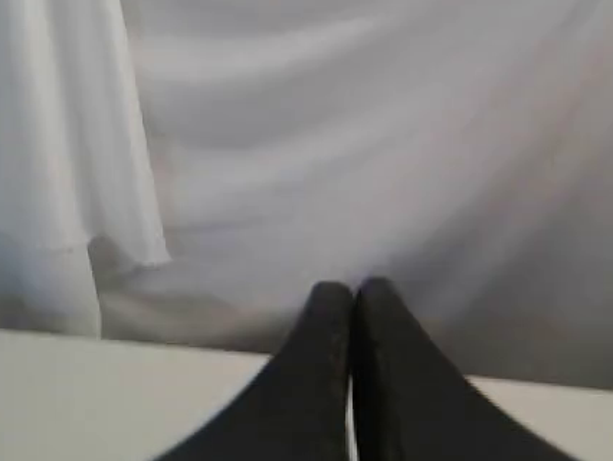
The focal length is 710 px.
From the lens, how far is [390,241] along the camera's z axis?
33.66 inches

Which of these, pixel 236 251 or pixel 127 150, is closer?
pixel 127 150

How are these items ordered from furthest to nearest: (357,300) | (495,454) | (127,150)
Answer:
1. (127,150)
2. (357,300)
3. (495,454)

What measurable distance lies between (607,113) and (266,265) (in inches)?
17.32

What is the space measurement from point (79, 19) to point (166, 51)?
9.2 cm

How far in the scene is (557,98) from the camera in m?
0.76

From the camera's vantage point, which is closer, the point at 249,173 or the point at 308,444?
the point at 308,444

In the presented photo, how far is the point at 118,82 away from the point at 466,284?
1.551ft

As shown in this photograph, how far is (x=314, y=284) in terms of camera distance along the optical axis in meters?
0.89

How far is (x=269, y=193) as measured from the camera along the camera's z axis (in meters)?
0.85

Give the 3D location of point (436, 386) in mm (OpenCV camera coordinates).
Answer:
(15, 18, 84)

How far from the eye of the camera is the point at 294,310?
0.91m

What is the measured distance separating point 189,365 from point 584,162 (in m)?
0.49

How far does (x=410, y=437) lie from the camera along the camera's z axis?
0.07 metres

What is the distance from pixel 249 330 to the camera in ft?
3.06

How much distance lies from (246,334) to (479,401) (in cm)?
86.8

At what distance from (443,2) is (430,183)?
0.21 metres

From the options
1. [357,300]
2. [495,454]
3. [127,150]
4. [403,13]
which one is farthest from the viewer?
[127,150]

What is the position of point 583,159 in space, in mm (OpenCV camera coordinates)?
(318, -81, 795)

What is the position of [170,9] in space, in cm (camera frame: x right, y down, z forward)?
(-14.5, -23.6, 75.1)

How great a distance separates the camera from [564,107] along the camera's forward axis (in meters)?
0.77

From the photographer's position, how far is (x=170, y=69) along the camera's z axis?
786mm

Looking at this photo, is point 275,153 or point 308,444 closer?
point 308,444
